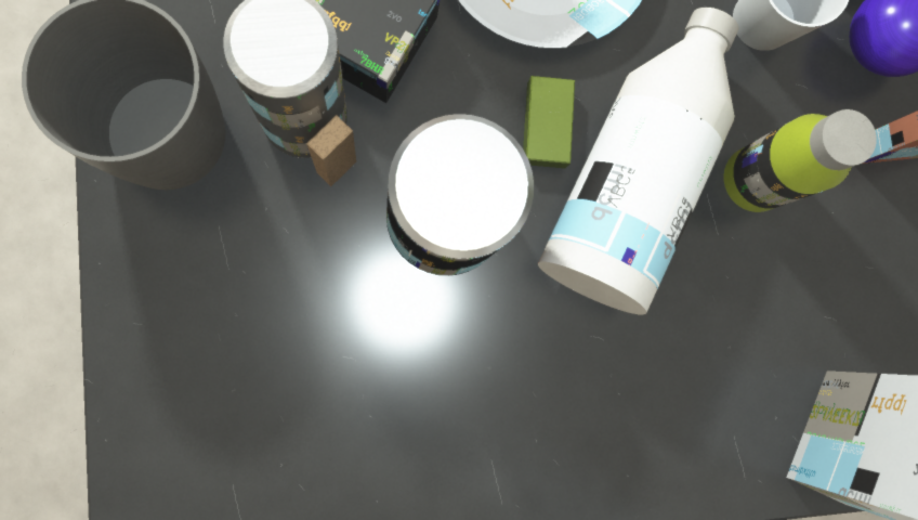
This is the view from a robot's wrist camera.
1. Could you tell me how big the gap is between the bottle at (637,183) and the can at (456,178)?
~24 mm
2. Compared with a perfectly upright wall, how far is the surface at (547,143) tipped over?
~90°
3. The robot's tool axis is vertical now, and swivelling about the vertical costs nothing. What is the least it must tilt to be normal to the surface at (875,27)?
~62°
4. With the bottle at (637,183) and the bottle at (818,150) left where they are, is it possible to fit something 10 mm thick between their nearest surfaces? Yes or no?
yes
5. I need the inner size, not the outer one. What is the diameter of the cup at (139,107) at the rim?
~79 mm
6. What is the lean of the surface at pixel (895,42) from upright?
~40°
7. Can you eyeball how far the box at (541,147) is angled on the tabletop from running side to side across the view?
~86°
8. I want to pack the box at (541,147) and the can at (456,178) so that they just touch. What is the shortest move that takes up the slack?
~24 mm
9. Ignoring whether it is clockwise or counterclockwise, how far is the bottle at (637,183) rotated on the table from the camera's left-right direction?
~64°
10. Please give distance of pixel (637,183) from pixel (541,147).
~76 mm
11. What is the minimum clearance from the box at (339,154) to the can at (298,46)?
~4 mm
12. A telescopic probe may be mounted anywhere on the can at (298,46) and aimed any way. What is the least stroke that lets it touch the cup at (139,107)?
~16 mm
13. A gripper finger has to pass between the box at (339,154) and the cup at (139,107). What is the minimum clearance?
~53 mm
